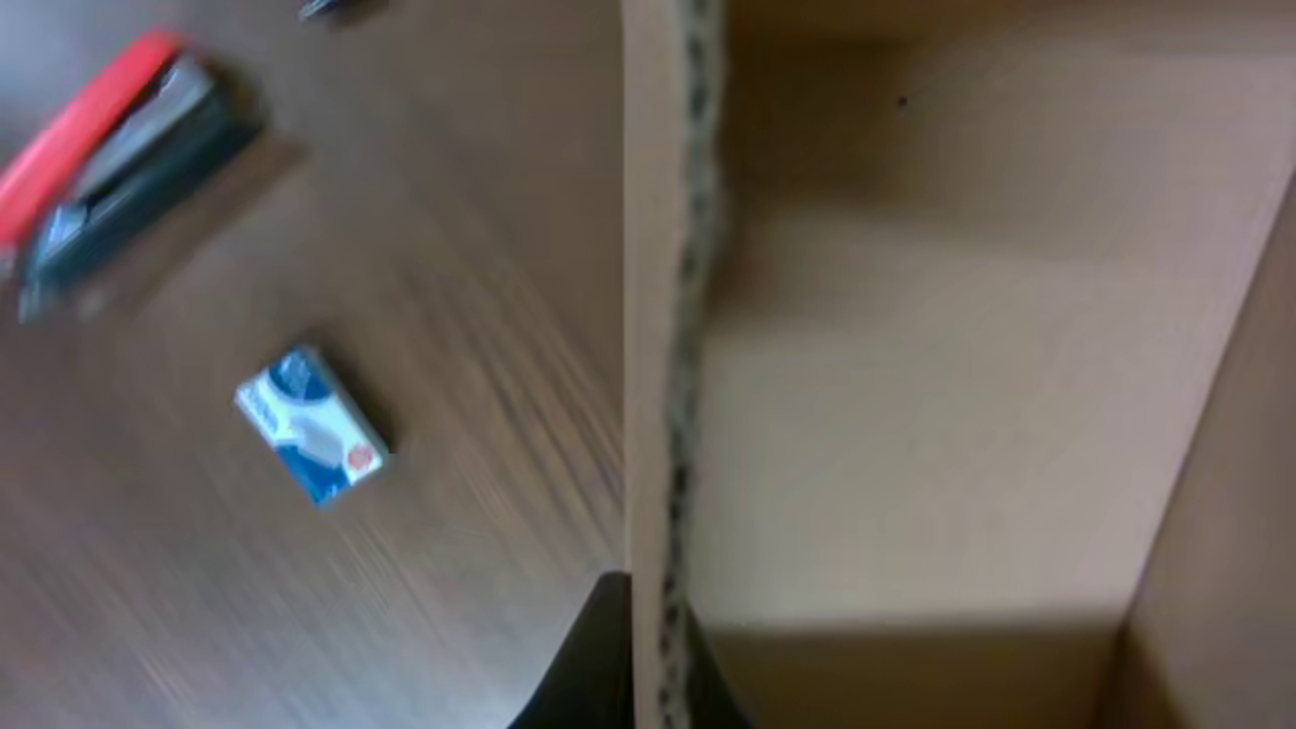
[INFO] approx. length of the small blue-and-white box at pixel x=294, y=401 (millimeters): 52
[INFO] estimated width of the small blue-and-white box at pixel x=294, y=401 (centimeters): 3
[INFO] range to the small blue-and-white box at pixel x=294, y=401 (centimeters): 24
